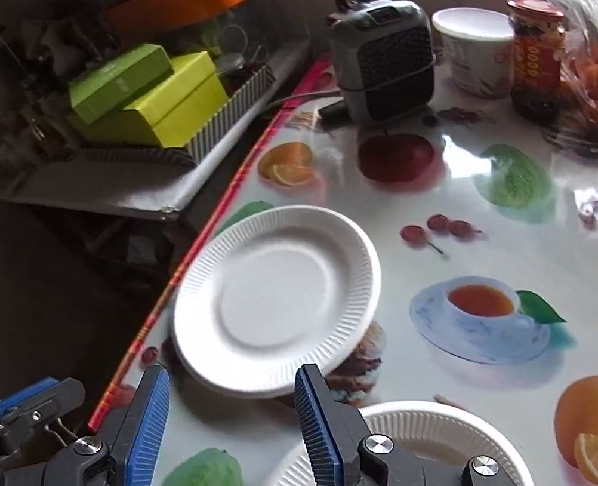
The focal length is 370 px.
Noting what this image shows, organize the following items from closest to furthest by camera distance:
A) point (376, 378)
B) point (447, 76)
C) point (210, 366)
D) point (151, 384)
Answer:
1. point (151, 384)
2. point (376, 378)
3. point (210, 366)
4. point (447, 76)

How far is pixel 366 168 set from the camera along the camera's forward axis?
0.37 m

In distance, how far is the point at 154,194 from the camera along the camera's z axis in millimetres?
460

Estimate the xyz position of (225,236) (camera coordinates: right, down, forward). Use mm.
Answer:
(-69, -6, 343)

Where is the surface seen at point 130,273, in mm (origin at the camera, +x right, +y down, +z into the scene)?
(-494, 86, 1004)

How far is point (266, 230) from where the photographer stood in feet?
1.11

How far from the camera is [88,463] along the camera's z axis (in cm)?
5.9

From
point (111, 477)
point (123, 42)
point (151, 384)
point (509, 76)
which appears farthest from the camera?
point (123, 42)

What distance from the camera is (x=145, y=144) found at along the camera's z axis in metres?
0.49

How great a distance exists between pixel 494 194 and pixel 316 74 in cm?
35.8

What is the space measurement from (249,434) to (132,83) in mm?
444

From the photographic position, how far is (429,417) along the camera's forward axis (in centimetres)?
19.6

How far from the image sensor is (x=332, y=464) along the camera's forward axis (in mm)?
72

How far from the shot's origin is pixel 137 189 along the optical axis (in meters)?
0.48

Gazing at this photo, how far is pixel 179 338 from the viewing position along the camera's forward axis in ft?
0.92

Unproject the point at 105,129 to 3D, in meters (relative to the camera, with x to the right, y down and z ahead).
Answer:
(-0.301, -0.191, 0.513)

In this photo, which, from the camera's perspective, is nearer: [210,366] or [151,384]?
[151,384]

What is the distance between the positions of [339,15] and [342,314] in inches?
11.41

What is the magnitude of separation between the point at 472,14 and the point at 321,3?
12.56 inches

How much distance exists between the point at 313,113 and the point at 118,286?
0.93 metres

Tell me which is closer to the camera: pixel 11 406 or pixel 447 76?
pixel 11 406

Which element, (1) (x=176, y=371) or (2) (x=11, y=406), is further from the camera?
(1) (x=176, y=371)

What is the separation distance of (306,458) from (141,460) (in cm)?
16.2
